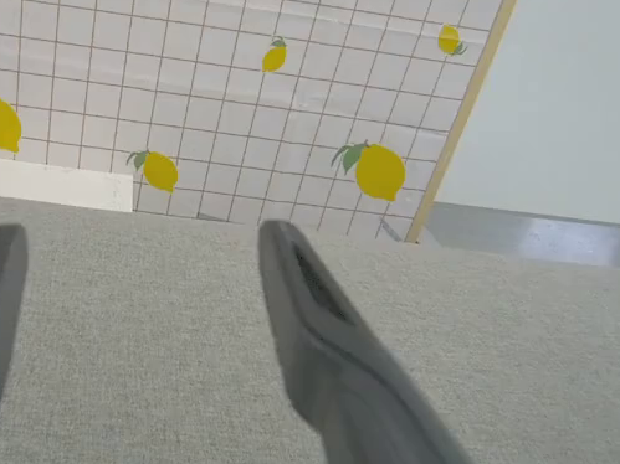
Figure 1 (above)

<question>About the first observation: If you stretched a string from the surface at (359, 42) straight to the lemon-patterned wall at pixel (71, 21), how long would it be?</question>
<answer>387 millimeters</answer>
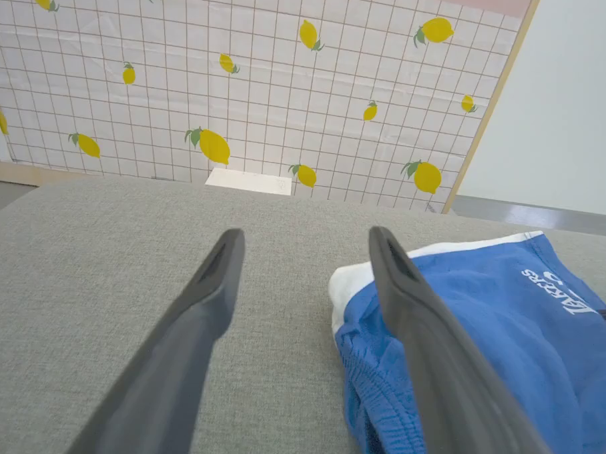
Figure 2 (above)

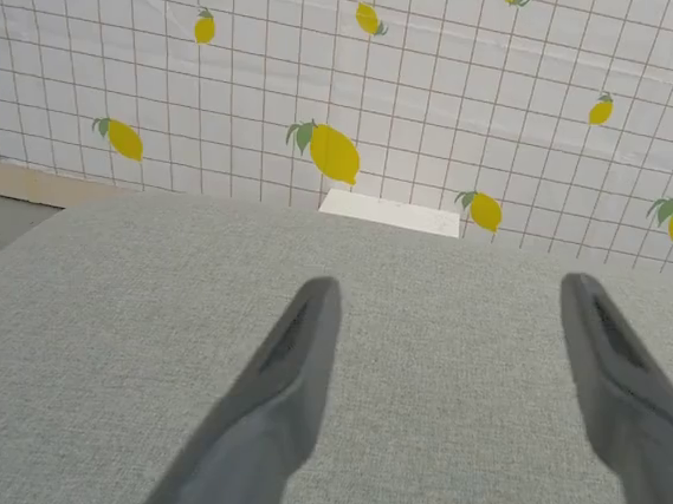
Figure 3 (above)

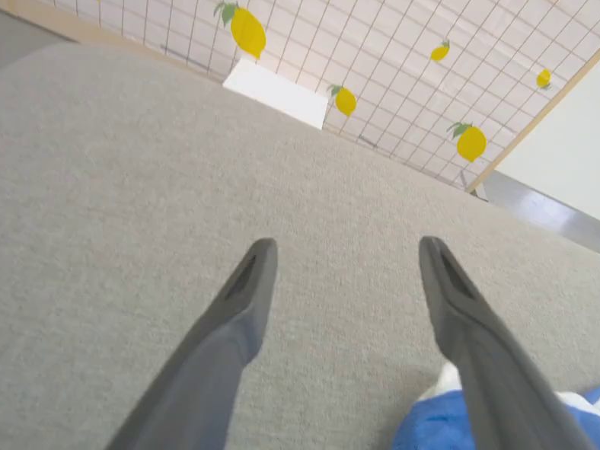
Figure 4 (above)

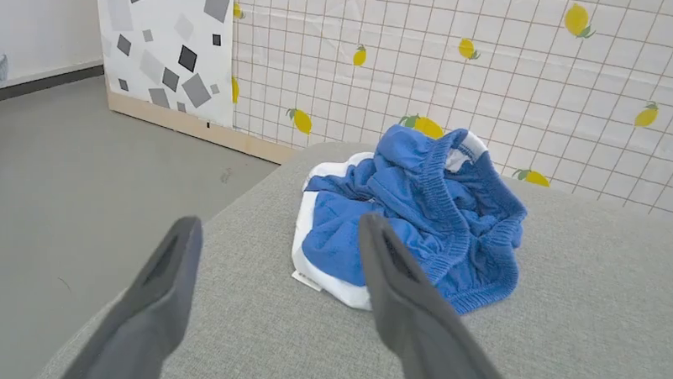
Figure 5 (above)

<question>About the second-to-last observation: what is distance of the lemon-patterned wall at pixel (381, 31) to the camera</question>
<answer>740 millimeters</answer>
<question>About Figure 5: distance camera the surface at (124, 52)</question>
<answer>1245 millimeters</answer>
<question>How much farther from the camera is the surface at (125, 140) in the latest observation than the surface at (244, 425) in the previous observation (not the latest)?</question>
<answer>1057 millimeters</answer>
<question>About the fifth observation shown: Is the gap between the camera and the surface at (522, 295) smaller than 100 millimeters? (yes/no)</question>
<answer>no</answer>
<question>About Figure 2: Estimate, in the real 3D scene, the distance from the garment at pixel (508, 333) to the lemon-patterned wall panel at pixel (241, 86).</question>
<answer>735 millimeters</answer>
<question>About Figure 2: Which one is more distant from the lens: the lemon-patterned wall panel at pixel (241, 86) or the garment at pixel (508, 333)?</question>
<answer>the lemon-patterned wall panel</answer>
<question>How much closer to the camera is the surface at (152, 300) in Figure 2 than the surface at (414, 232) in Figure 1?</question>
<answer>821 millimeters</answer>
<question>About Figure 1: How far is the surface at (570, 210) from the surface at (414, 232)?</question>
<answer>431 millimeters</answer>
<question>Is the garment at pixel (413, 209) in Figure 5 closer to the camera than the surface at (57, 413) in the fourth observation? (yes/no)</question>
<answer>no</answer>
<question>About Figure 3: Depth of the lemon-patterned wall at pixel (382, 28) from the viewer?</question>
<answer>799 millimeters</answer>
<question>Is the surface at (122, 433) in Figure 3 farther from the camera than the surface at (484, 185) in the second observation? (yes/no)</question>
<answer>no</answer>
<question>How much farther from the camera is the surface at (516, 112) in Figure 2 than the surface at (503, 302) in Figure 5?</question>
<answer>642 millimeters</answer>
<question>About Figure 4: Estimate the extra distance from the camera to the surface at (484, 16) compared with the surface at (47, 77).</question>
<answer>364 millimeters</answer>
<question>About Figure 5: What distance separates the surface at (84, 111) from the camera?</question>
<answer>1408 millimeters</answer>
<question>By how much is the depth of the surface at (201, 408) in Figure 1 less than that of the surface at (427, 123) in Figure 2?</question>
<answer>544 millimeters</answer>
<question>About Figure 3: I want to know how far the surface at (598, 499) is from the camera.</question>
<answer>221 millimeters</answer>
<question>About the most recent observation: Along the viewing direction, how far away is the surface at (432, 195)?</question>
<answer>314 millimeters</answer>
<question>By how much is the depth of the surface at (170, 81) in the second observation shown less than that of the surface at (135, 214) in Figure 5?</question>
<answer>202 millimeters</answer>
